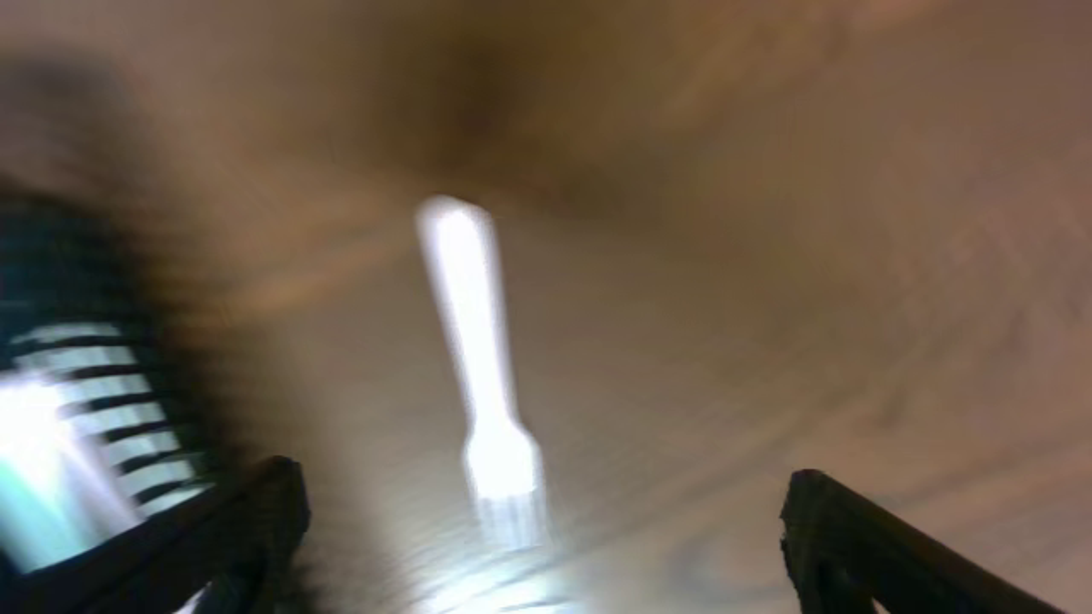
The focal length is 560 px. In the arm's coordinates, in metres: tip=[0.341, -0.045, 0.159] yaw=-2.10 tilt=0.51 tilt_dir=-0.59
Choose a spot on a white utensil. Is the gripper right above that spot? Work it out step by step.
White utensil: at (502, 459)
Going straight down, the gripper lands at: (529, 409)
Error right in the image ≈ -0.013 m
Error up in the image ≈ -0.024 m
Image right, in the arm's axes = (cos(yaw), sin(yaw)) = (cos(-2.10), sin(-2.10)) = (-0.505, -0.863)
Image up, in the arm's axes = (-sin(yaw), cos(yaw)) = (0.863, -0.505)
Move = error right × image right + error up × image up = -0.013 × (-0.505, -0.863) + (-0.024) × (0.863, -0.505) = (-0.014, 0.023) m
Target = tip + move = (0.341, -0.045) + (-0.014, 0.023) = (0.327, -0.022) m
Length of the move = √((-0.014)² + 0.023²) = 0.027 m
Lined up (within 0.02 m)? 0.027 ≥ 0.02, so no
